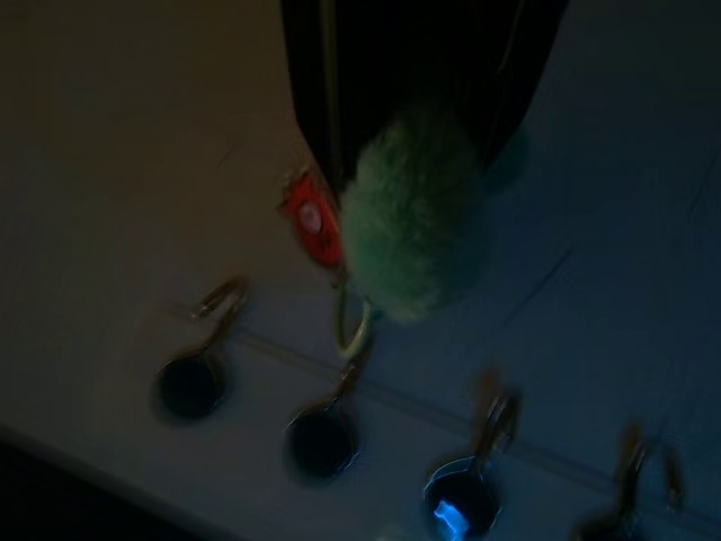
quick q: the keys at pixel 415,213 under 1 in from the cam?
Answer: Nope.
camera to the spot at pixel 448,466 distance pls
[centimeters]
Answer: Around 15.9 cm.
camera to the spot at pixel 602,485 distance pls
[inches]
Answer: The depth is 6.0 in.
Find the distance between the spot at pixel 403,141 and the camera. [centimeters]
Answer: The camera is 6.9 cm from the spot at pixel 403,141.
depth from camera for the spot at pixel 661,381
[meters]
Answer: 0.152 m or so.
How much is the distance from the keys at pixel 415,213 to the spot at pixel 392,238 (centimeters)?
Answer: Around 0.5 cm.
